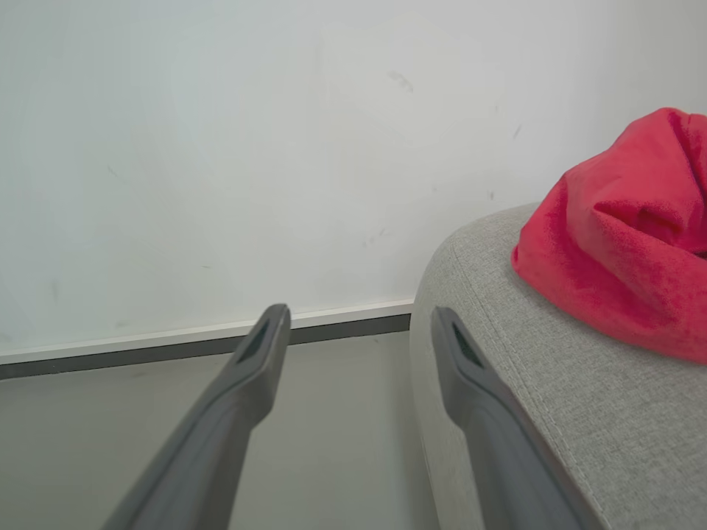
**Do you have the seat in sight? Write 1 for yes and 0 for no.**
1

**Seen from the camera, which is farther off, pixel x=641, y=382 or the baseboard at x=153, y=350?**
the baseboard at x=153, y=350

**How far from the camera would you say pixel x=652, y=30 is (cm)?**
approximately 45.2 cm

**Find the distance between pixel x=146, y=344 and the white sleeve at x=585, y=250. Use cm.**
no white sleeve visible

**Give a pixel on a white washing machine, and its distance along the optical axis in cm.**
no white washing machine in this image

